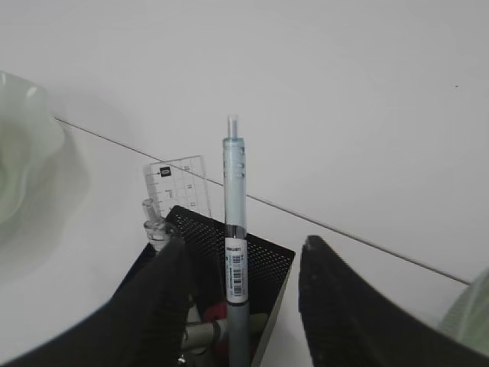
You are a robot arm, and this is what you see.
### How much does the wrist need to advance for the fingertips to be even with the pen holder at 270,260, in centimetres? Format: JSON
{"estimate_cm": 6.6}

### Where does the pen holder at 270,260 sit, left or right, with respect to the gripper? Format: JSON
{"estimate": "right"}

